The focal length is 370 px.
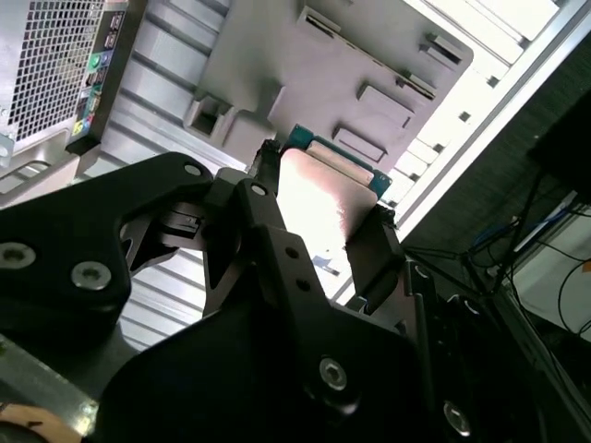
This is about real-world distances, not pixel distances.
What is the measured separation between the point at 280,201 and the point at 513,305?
4.010 ft

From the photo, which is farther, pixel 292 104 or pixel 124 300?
pixel 292 104

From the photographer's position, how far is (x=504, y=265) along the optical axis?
1144 mm

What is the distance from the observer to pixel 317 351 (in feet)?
0.21

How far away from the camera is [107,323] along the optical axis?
6.2 centimetres

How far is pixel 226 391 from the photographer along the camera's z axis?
0.198 ft

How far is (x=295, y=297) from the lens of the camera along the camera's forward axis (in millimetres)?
74

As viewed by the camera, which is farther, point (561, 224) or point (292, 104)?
point (561, 224)

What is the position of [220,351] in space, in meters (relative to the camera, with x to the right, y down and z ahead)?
(-0.013, 0.024, 0.066)

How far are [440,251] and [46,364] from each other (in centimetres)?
145.7

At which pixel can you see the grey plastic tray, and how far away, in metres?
(305, 83), 0.358 metres

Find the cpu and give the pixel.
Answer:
(323,197)

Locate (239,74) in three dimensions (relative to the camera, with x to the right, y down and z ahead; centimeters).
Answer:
(-5.3, -14.2, 35.7)

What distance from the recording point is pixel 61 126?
323mm

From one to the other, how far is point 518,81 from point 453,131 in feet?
0.24

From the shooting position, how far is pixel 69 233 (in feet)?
0.22

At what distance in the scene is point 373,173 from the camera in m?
0.14

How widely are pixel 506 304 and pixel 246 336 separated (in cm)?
124.5

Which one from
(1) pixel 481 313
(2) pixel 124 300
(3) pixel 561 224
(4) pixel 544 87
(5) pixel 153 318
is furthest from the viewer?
(3) pixel 561 224
